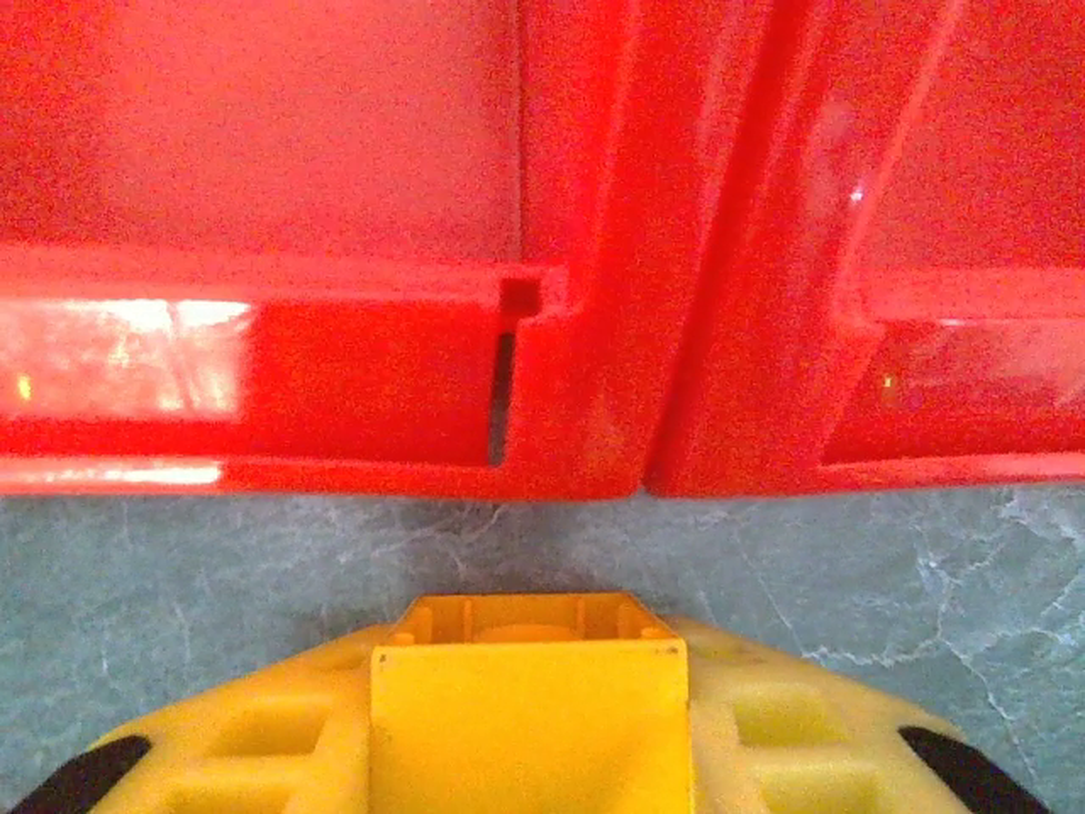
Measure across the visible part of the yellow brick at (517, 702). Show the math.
Real span ≈ 3.2 cm
Opposite edges: (368, 702), (689, 702)
Span in the image = 689 - 368 = 321 px
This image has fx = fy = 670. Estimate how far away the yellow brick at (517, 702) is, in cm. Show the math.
Distance from the camera = focal length × real span / span in the image = 670 × 3.2 / 321 = 6.7 cm
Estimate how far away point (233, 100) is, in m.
0.10
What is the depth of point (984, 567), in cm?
10.6
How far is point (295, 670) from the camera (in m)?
0.08
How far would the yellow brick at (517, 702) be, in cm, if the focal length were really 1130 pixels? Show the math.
Distance from the camera = focal length × real span / span in the image = 1130 × 3.2 / 321 = 11.3 cm
